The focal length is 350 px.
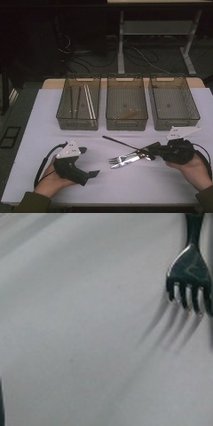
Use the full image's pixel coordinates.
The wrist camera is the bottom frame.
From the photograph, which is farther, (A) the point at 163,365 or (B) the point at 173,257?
(B) the point at 173,257

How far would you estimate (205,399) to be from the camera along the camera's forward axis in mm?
144

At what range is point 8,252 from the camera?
0.201 metres

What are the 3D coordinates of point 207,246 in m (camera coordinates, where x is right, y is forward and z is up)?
(0.062, 0.211, 0.045)

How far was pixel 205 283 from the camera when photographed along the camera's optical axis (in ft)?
0.604

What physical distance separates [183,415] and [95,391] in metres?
0.037

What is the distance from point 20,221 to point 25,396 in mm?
118

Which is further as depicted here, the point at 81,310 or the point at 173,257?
the point at 173,257

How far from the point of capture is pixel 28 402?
142mm

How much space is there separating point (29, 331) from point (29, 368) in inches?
0.80

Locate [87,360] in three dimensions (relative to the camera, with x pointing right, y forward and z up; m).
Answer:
(-0.008, 0.156, -0.018)

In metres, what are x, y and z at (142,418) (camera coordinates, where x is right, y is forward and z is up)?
(0.015, 0.138, -0.040)

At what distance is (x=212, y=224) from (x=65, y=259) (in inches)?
3.86

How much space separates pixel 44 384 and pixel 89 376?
0.019 metres

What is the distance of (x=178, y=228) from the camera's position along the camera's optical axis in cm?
22.1

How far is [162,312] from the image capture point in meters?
0.176

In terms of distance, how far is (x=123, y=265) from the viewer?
19.7cm

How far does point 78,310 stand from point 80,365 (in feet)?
0.105

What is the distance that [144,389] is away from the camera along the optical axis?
0.482 ft

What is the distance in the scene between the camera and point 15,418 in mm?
138
